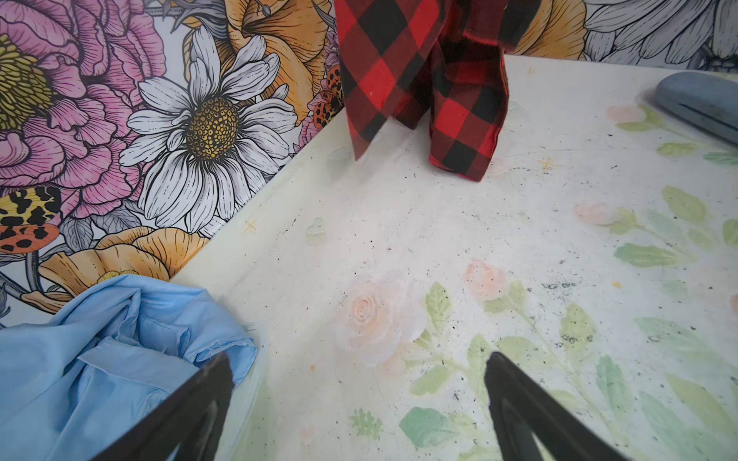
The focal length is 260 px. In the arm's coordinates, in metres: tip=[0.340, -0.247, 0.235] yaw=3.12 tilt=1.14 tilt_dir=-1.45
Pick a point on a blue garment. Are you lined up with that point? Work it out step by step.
Blue garment: at (100, 379)
Going straight down, the gripper lands at: (422, 413)
Offset right in the picture ≈ -0.328 m
Offset up in the picture ≈ 0.029 m
Picture right, in the arm's axes = (cos(yaw), sin(yaw)) = (cos(3.12), sin(3.12)) = (-1.000, 0.022)
Picture up, in the arm's axes = (-sin(yaw), cos(yaw)) = (-0.022, -1.000)
Move = offset right × picture right + offset up × picture up = -0.328 × (-1.000, 0.022) + 0.029 × (-0.022, -1.000) = (0.327, -0.036) m
New position = tip + move = (0.340, -0.247) + (0.327, -0.036) = (0.667, -0.283) m
Length of the move = √(0.327² + (-0.036)²) = 0.329 m
Lined up (within 0.02 m)? 0.329 ≥ 0.02, so no
